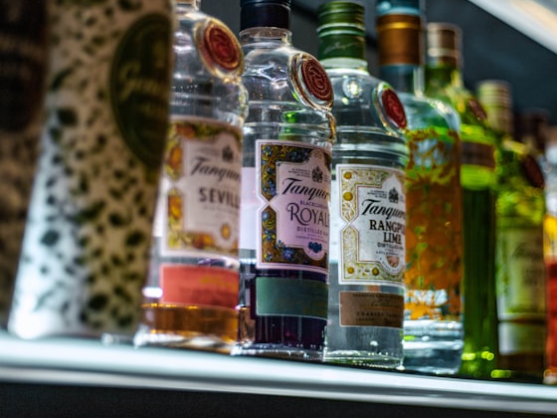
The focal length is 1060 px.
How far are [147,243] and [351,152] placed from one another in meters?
0.42

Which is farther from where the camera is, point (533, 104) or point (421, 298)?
point (533, 104)

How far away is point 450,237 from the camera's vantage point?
1.06 m

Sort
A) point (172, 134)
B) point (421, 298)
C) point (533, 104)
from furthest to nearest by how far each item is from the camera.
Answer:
1. point (533, 104)
2. point (421, 298)
3. point (172, 134)

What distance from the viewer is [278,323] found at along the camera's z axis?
0.83 meters

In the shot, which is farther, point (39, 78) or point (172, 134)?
point (172, 134)

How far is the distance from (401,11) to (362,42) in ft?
0.26

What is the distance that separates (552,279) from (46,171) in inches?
36.2

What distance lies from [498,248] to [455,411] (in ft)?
0.72

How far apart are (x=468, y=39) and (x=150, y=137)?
0.99 metres

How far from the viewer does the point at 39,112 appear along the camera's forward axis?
56cm

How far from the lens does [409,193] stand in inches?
41.9

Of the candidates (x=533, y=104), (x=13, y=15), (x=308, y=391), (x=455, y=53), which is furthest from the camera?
(x=533, y=104)

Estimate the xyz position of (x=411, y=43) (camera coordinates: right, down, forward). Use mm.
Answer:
(137, -171, 1087)

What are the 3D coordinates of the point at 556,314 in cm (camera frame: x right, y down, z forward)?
(35, 14, 134)

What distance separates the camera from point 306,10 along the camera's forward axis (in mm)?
1298

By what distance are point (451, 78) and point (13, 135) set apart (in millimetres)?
778

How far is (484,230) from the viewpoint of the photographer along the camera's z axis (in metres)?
1.18

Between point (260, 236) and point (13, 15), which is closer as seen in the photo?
point (13, 15)

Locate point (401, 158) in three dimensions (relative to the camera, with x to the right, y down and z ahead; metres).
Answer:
(0.12, -0.05, 1.02)

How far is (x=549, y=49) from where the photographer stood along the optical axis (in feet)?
5.23

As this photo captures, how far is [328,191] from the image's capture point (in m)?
0.88

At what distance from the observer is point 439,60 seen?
1230mm
